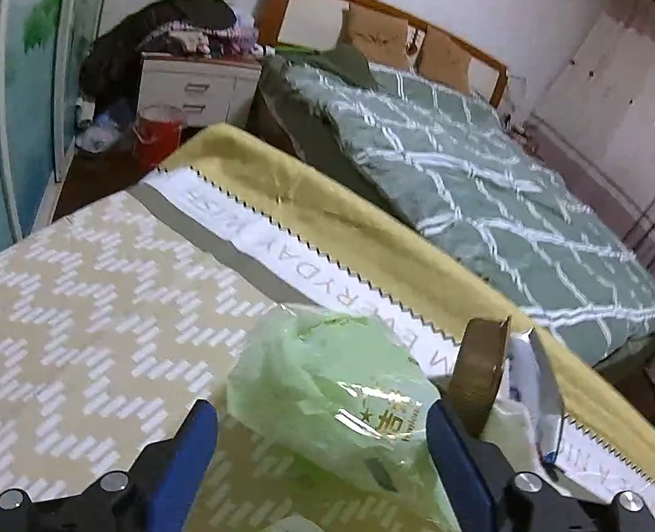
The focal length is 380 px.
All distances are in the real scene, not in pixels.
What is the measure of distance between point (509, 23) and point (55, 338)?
3224 mm

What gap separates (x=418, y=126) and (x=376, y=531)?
1486 millimetres

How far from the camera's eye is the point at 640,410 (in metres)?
1.646

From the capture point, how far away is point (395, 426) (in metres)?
0.117

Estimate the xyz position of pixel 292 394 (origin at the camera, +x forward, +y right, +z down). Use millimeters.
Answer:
(121, -11, 42)

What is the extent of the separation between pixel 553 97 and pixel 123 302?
3.658 m

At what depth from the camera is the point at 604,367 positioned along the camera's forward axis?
79.3 centimetres

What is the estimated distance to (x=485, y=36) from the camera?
229.9cm

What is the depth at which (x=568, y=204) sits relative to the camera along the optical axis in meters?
1.612

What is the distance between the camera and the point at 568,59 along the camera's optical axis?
2551mm

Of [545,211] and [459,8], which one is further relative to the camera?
[459,8]

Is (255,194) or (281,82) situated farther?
(281,82)

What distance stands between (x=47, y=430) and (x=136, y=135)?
1748 millimetres

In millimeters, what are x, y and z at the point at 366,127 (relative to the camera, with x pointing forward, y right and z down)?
(1158, 124, -446)

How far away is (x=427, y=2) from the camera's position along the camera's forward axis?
2.026 metres

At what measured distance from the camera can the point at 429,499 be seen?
0.344 feet

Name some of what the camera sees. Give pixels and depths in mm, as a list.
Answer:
- crumpled green plastic bag (325,396): 119 mm
- brown tape roll (479,377): 201 mm
- patterned table (33,308): 182 mm

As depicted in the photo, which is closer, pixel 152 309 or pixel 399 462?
pixel 399 462
